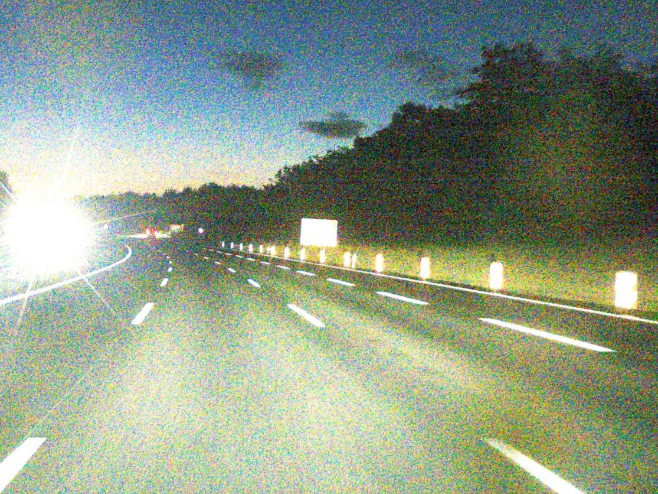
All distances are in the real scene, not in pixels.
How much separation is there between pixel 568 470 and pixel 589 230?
3570 centimetres

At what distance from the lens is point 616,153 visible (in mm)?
38000

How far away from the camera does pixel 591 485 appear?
6.40 meters

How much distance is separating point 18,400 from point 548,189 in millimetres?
35420

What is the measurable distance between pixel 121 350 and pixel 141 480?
7.84 metres

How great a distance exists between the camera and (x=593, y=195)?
134 ft

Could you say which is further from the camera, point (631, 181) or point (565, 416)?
point (631, 181)

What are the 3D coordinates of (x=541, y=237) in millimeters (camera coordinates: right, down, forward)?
(10087, -412, 46191)

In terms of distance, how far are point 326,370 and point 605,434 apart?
4461 millimetres

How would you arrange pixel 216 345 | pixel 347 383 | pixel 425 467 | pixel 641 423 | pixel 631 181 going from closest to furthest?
pixel 425 467 < pixel 641 423 < pixel 347 383 < pixel 216 345 < pixel 631 181

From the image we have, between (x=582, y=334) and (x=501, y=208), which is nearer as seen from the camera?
(x=582, y=334)

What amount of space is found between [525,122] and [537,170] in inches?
377

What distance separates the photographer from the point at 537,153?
44.1m

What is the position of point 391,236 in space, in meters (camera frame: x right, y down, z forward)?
(4.69, -0.80, 72.73)

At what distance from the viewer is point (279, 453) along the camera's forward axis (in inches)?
281

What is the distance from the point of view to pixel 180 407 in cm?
919

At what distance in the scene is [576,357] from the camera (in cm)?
1393

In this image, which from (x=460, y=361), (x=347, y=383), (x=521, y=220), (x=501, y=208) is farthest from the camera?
(x=501, y=208)

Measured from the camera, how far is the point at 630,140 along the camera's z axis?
127ft

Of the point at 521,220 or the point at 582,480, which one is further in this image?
the point at 521,220

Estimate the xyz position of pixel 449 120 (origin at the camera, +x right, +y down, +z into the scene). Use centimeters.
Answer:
(902, -906, 7217)

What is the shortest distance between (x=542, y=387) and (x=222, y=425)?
4.18 meters

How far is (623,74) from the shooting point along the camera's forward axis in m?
47.0
